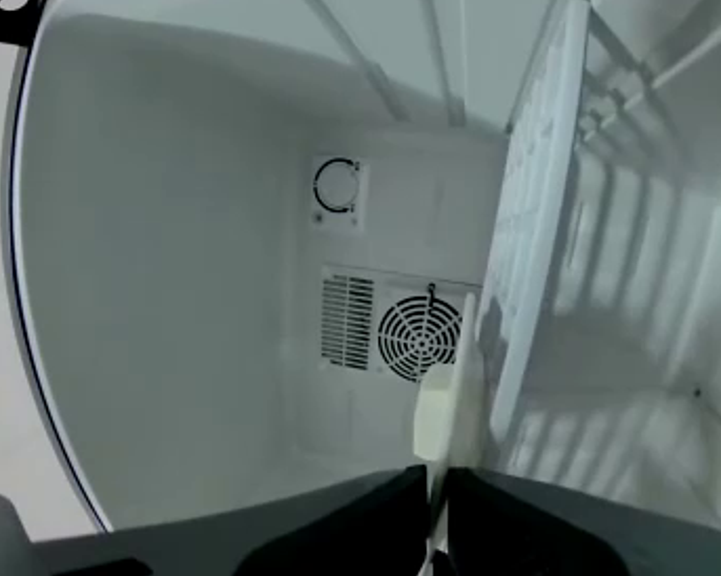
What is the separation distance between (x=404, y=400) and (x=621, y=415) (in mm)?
216

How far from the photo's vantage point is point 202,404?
0.238 meters

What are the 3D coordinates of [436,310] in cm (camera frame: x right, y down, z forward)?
(6.3, 1.8, 26.0)

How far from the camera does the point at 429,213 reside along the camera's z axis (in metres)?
0.248

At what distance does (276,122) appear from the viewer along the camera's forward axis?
10.20 inches

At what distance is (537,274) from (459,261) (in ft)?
0.535

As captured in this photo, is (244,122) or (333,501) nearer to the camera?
(333,501)

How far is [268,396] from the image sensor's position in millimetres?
305

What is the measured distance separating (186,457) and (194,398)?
47 mm

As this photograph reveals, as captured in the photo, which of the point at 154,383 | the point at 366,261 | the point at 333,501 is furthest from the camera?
the point at 366,261

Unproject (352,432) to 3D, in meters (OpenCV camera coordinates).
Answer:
(-0.012, 0.145, 0.306)

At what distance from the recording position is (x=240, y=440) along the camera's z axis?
27.5cm

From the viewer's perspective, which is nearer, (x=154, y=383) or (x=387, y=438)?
(x=154, y=383)

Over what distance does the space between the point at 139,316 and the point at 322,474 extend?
0.235 metres

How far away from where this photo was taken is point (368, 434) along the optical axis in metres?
0.301

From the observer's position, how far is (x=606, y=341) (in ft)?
0.716

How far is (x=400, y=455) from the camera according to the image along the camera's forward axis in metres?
0.294

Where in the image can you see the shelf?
(534,221)
